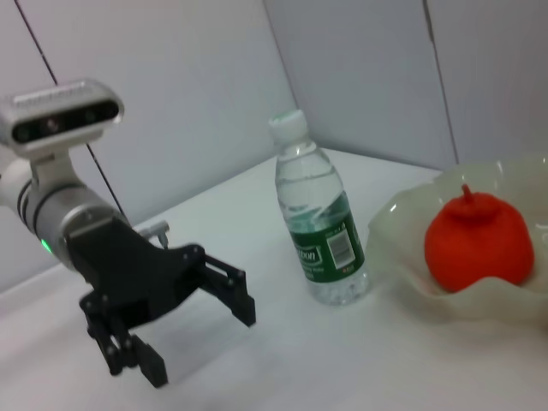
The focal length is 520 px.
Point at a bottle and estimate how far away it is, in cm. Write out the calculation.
Location: (312, 200)
Opposite edges: (282, 113), (349, 302)
Apparent size = √((349 - 282)² + (302 - 113)²) = 201 px
Physical size ≈ 18.7 cm
Distance from the camera = focal length × physical size / apparent size = 520 × 18.7 / 201 = 48.4 cm
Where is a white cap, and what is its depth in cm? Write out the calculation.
Location: (288, 128)
Opposite edges: (271, 133), (305, 121)
Apparent size = √((305 - 271)² + (133 - 121)²) = 36 px
Physical size ≈ 3.1 cm
Distance from the camera = focal length × physical size / apparent size = 520 × 3.1 / 36 = 44.8 cm
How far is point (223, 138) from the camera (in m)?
0.927
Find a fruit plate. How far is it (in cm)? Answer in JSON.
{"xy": [395, 250], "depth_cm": 47.1}
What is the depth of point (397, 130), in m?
0.713
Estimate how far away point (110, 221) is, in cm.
38.9
